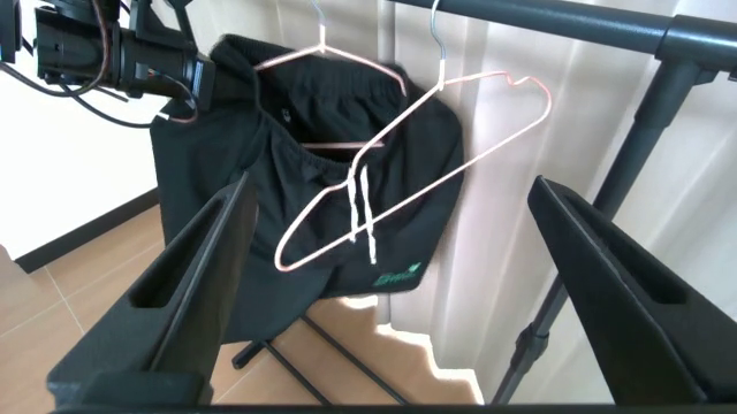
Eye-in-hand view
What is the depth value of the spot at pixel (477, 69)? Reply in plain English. Roughly 631 mm from the viewpoint.
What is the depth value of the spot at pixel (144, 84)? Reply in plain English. Roughly 384 mm from the viewpoint.
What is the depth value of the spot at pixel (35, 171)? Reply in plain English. Roughly 1551 mm from the viewpoint.
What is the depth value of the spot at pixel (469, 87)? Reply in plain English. Roughly 659 mm from the viewpoint.
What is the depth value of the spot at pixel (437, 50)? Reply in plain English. Roughly 664 mm from the viewpoint.
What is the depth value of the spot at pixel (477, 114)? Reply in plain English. Roughly 676 mm from the viewpoint.
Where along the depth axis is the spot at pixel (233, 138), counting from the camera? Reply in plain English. Approximately 489 mm.
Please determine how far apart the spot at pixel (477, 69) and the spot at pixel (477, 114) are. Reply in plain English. It's about 81 mm.
